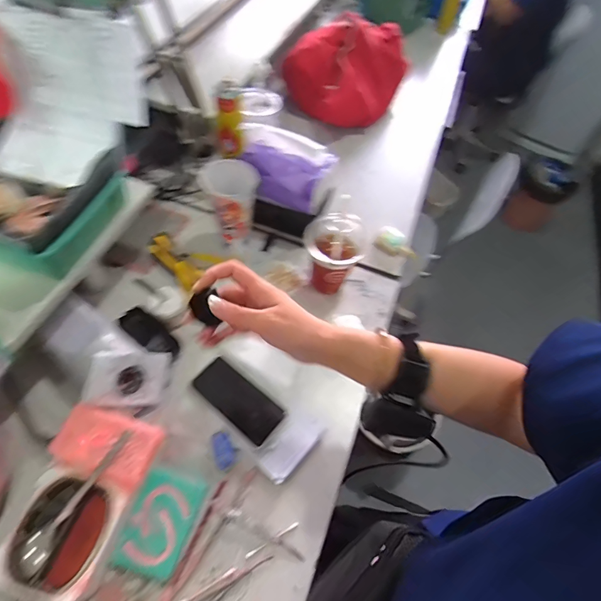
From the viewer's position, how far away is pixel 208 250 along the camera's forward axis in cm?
73.8

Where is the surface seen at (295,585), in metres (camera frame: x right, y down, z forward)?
(-0.006, 0.353, 0.484)

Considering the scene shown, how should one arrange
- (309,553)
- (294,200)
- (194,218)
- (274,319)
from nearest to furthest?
(274,319) < (309,553) < (294,200) < (194,218)

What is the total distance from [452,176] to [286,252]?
2.268m

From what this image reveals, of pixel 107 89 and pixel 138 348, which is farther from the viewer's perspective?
pixel 138 348

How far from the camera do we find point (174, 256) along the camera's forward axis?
0.705m

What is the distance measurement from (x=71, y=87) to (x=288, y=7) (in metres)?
0.961

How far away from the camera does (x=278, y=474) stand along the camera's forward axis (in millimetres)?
534

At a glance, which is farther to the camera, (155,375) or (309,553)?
(155,375)

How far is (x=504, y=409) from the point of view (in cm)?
40.9

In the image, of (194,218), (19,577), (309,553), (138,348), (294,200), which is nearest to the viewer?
(19,577)

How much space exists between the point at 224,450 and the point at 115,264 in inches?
14.87

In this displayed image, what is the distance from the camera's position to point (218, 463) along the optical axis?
542mm

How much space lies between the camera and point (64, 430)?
0.475 meters

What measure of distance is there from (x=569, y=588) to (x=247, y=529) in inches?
15.04

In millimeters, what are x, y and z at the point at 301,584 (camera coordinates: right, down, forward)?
(1, 353, 486)

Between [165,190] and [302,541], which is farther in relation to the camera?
[165,190]

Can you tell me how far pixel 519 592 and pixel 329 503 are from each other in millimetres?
338

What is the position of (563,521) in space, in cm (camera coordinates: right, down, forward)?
(15.3, 12.9, 22.3)

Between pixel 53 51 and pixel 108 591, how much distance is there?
25.37 inches

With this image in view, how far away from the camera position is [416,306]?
1.640m

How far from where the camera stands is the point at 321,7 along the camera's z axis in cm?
139.5

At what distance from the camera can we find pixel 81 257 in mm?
550
